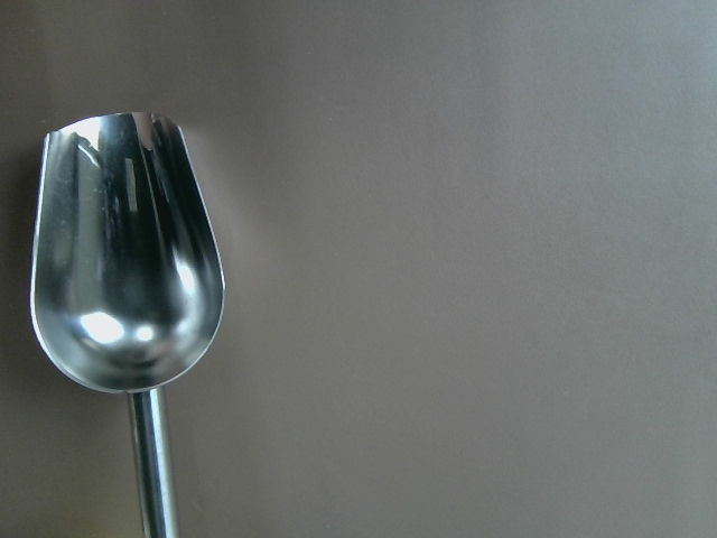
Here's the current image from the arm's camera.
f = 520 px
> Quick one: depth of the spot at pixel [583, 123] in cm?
The camera is 30.7 cm from the spot at pixel [583, 123].
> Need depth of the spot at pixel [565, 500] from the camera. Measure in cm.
34.7 cm, roughly.
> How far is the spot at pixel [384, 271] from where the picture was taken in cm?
Looks like 31.2 cm.
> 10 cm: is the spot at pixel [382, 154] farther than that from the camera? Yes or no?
Yes
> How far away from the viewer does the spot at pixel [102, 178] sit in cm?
The camera is 27.5 cm from the spot at pixel [102, 178].
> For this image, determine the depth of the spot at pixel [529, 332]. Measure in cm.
It's roughly 32.5 cm from the lens.
